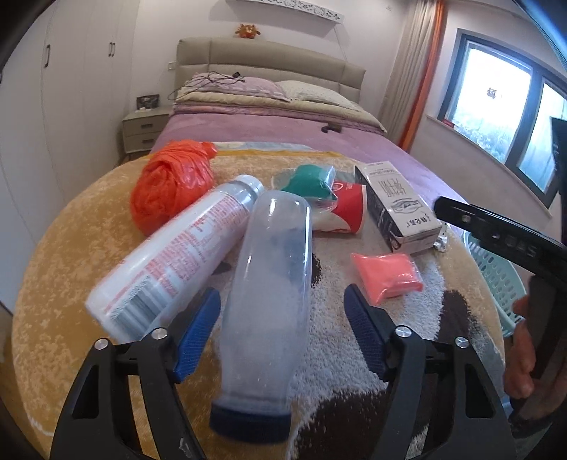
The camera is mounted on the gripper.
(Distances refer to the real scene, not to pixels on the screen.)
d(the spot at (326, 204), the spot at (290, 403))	6 in
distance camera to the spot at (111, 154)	51 in
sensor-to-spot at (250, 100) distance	49 in
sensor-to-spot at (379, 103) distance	86 in
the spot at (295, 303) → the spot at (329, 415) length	3 in
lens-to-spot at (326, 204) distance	7 in
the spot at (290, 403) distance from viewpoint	4 in
